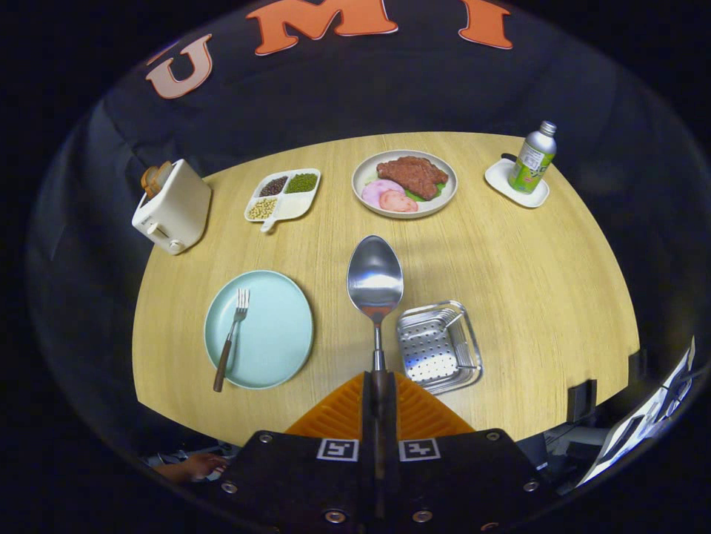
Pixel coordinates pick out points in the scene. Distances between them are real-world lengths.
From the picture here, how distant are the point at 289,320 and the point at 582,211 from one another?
0.649 m

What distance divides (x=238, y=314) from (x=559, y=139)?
1.046 metres

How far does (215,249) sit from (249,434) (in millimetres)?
429

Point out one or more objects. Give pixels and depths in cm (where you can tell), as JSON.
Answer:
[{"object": "wire cutlery holder", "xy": [438, 346]}, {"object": "green bottle", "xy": [532, 159], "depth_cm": 30.7}]

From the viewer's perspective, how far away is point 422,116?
56.4cm

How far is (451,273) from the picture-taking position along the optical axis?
0.347 m

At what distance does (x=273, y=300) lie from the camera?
1.225ft

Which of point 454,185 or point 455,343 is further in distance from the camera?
point 454,185

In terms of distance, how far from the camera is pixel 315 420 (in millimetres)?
82

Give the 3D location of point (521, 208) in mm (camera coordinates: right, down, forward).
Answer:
(320, -138, 381)

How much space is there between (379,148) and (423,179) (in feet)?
0.705

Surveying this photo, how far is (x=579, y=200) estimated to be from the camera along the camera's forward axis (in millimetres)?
361

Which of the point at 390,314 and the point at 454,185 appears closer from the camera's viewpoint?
the point at 390,314

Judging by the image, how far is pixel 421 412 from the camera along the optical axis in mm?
87

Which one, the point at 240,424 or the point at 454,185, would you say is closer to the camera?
the point at 240,424

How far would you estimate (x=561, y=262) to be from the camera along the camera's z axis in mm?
311

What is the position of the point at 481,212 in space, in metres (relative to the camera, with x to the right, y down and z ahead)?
(0.228, -0.118, 0.392)

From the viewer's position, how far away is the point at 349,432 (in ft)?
0.243
